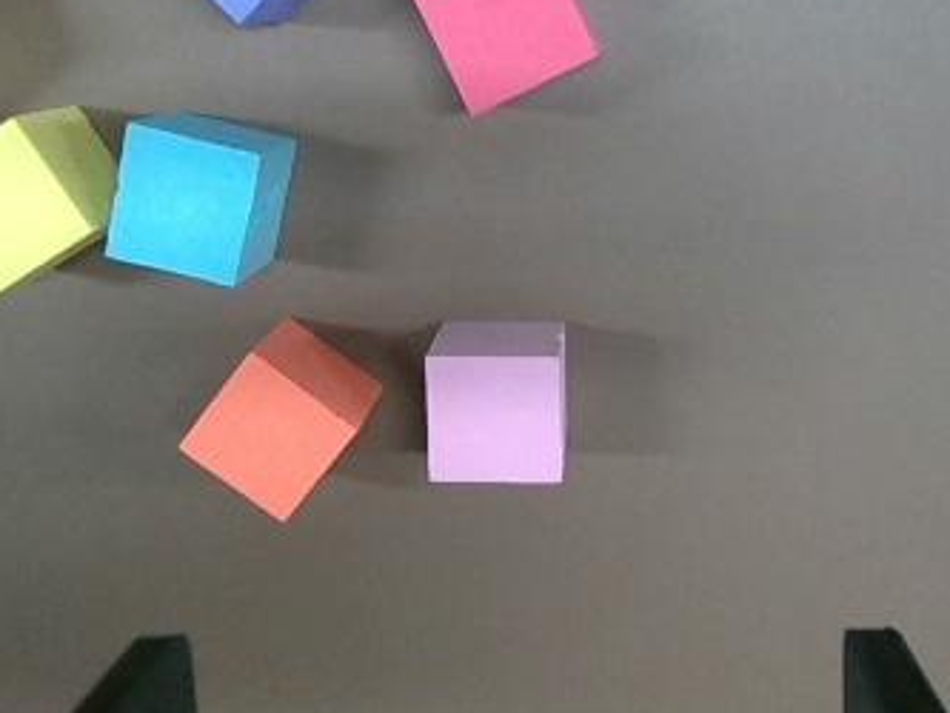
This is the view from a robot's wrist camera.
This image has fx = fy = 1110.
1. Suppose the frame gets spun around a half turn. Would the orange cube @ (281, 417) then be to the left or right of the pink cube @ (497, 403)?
right
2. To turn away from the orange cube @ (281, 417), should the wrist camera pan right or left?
right
